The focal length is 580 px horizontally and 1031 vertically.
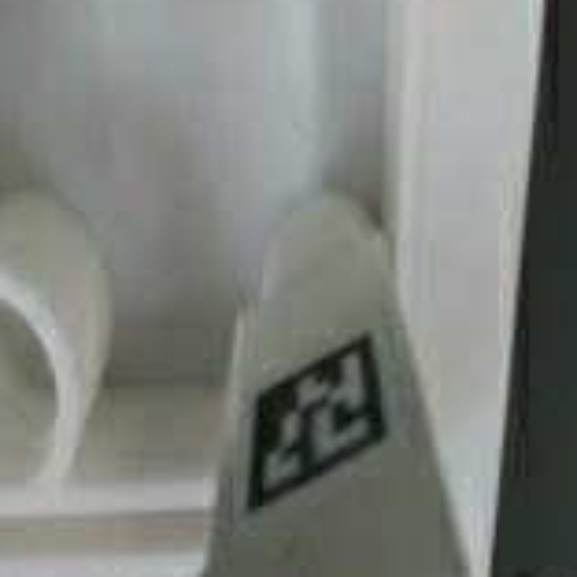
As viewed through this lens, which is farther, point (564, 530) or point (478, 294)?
point (564, 530)

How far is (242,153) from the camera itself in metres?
0.14

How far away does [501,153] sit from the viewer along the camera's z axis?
0.11 metres

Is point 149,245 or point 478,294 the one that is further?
point 149,245

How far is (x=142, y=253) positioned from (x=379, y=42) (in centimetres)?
6.3

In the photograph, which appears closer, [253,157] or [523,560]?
[253,157]

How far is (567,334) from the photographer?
5.86 inches

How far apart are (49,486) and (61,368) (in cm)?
1.7

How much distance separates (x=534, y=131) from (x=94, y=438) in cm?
11.2

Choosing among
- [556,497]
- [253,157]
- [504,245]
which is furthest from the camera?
[556,497]

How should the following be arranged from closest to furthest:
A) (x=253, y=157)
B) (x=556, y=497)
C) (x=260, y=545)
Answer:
(x=260, y=545) < (x=253, y=157) < (x=556, y=497)

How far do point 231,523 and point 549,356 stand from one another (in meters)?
0.10

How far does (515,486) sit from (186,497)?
0.09 meters

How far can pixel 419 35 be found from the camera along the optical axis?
10.5cm

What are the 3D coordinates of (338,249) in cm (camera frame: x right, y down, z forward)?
(1.1, -0.5, 12.2)

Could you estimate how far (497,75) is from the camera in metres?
0.11

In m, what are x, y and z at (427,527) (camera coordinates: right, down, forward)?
(0.018, 0.017, 0.074)

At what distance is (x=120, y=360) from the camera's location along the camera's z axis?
5.90 inches

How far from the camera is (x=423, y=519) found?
0.07 meters

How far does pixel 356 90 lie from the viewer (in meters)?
0.14

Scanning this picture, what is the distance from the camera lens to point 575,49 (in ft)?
0.44

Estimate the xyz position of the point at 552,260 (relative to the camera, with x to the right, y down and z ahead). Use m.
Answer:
(0.067, -0.004, 0.144)
